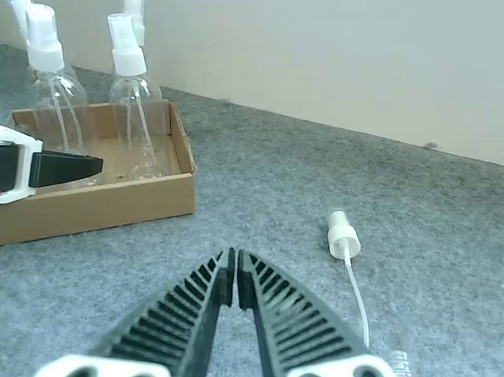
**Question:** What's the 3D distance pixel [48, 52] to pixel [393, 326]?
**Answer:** approx. 32.9 centimetres

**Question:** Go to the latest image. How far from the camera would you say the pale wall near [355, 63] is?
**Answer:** approx. 39.8 centimetres

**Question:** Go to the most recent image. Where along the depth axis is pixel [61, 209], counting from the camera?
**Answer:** approx. 25.6 centimetres

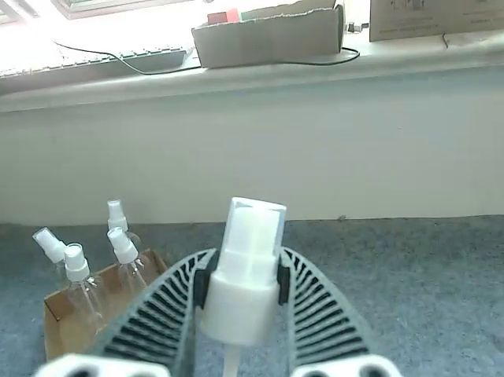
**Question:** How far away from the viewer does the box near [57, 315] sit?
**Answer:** approx. 47.9 centimetres

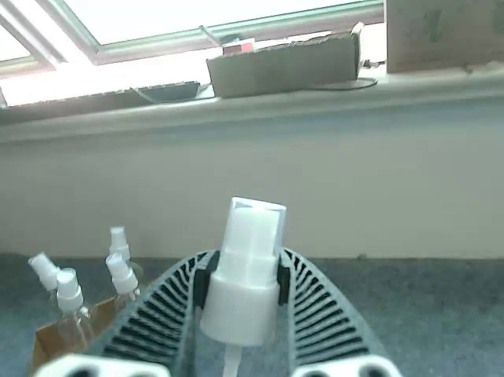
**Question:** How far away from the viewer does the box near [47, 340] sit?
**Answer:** approx. 43.3 centimetres

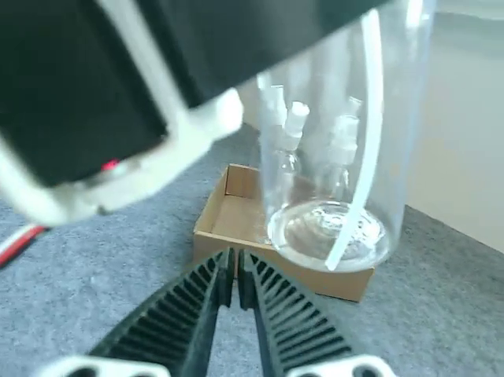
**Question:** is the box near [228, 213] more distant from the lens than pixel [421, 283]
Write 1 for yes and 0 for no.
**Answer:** 1

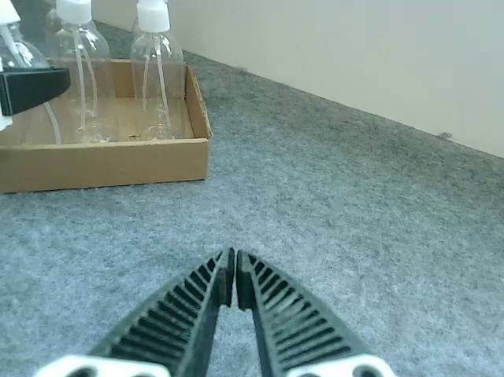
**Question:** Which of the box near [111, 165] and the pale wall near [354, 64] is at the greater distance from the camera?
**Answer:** the pale wall

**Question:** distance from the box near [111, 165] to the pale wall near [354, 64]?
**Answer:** approx. 29.3 centimetres

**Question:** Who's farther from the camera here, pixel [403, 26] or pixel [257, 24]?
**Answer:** pixel [257, 24]

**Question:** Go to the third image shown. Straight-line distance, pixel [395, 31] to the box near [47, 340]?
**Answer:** approx. 56.5 centimetres

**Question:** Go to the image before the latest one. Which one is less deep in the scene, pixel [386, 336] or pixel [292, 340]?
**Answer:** pixel [292, 340]

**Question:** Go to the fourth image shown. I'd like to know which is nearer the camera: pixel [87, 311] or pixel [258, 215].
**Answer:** pixel [87, 311]

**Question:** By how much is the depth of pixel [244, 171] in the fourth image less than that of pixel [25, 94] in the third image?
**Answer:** 62.1 centimetres

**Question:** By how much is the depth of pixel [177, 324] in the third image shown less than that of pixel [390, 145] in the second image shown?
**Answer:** 41.0 centimetres

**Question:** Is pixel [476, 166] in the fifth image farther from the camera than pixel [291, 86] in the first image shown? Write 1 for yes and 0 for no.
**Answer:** 0

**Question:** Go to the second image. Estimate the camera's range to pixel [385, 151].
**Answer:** approx. 50.9 centimetres

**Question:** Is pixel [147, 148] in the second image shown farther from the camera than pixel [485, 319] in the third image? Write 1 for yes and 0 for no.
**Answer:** 1

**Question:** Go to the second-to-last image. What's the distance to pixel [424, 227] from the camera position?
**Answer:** approx. 44.1 centimetres

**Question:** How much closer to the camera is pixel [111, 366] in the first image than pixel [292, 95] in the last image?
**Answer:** 37.3 centimetres

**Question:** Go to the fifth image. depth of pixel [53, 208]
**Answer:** approx. 25.6 centimetres

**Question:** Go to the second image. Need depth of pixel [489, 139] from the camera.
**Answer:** approx. 47.5 centimetres

